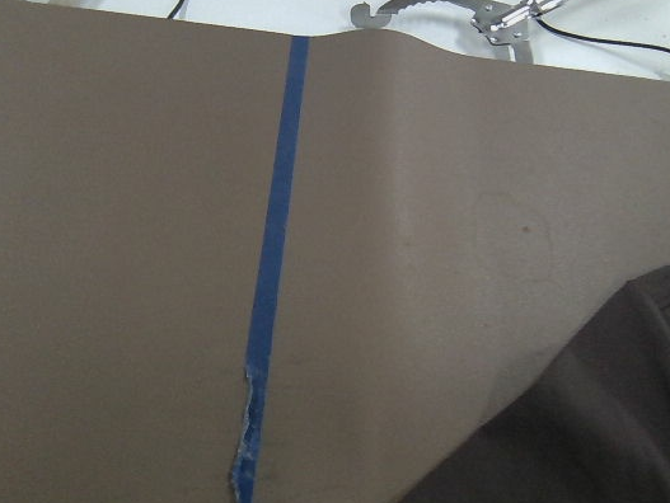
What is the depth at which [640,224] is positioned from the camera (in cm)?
29.8

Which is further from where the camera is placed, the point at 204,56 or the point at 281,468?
the point at 204,56

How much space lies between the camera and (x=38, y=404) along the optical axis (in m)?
0.229

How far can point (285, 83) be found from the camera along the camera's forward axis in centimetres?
32.3

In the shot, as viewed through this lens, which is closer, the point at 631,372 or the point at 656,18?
the point at 631,372

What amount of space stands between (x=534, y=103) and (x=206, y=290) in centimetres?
21.0

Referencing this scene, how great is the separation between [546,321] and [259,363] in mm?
128

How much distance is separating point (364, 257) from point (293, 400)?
7.4 centimetres

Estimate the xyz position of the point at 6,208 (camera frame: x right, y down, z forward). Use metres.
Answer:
(-0.150, -0.020, 0.270)

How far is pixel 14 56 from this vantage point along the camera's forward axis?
31.6cm

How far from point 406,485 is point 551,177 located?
0.174 meters

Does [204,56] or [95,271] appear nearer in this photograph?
[95,271]

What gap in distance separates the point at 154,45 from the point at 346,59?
10.8 centimetres

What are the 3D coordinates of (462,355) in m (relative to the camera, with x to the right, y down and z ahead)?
(0.055, 0.045, 0.255)

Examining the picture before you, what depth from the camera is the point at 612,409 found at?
249mm

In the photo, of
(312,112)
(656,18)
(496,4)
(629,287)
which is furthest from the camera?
(656,18)

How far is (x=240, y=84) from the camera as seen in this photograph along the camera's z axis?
320 millimetres

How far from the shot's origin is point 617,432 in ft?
0.801

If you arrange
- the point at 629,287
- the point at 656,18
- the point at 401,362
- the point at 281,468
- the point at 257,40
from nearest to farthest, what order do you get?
1. the point at 281,468
2. the point at 401,362
3. the point at 629,287
4. the point at 257,40
5. the point at 656,18

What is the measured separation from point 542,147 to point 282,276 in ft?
0.522

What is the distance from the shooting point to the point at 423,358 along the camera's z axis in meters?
0.253

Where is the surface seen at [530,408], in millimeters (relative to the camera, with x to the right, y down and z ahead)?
(81, 65, 246)

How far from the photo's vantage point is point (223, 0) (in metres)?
0.500
